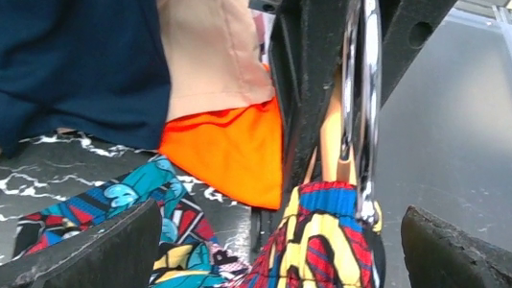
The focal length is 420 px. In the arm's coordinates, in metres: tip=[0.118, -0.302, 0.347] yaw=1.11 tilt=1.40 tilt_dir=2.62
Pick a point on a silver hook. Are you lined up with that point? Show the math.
Silver hook: pixel (366, 156)
Spot straight below the gripper: (277, 210)
Gap right in the picture ≈ 0.017 m
Gap up in the picture ≈ 0.004 m
Picture right, in the arm's axes = (cos(yaw), sin(yaw)) = (cos(1.11), sin(1.11)) = (0.445, 0.896)
Picture up, in the arm's axes = (-sin(yaw), cos(yaw)) = (-0.896, 0.445)
Move = gap right × picture right + gap up × picture up = 0.017 × (0.445, 0.896) + 0.004 × (-0.896, 0.445) = (0.004, 0.017) m
New position = tip + move = (0.118, -0.302) + (0.004, 0.017) = (0.122, -0.285) m
Length of the move = √(0.004² + 0.017²) = 0.017 m
Lined up (within 0.02 m)? 0.017 < 0.02, so yes
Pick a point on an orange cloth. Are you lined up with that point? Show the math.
Orange cloth: pixel (221, 145)
Spot straight below the gripper: (277, 210)
Gap right in the picture ≈ 0.019 m (measured parallel to the ground, though from here the point appears left of the landing spot)
Gap up in the picture ≈ 0.214 m
Picture right, in the arm's axes = (cos(yaw), sin(yaw)) = (cos(1.11), sin(1.11)) = (0.445, 0.896)
Picture up, in the arm's axes = (-sin(yaw), cos(yaw)) = (-0.896, 0.445)
Move = gap right × picture right + gap up × picture up = 0.019 × (0.445, 0.896) + 0.214 × (-0.896, 0.445) = (-0.183, 0.112) m
New position = tip + move = (0.118, -0.302) + (-0.183, 0.112) = (-0.065, -0.190) m
Length of the move = √((-0.183)² + 0.112²) = 0.215 m
Lined up (within 0.02 m)? 0.215 ≥ 0.02, so no
